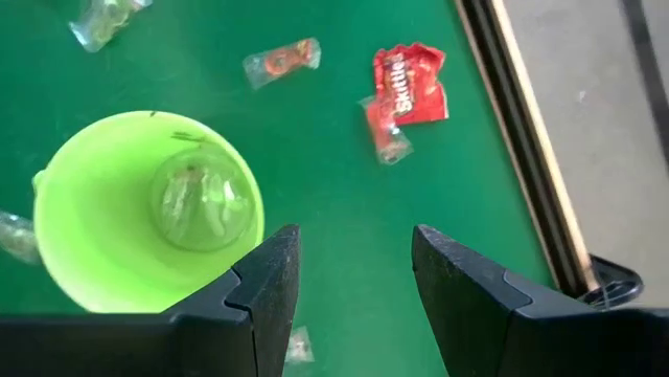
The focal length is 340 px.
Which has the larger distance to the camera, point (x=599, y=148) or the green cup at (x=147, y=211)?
point (x=599, y=148)

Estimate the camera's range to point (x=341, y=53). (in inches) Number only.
13.4

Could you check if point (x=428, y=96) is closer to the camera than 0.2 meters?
no

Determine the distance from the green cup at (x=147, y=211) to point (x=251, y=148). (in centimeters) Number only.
11.8

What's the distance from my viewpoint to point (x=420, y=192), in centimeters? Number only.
35.8

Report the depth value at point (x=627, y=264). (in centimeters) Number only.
129.7

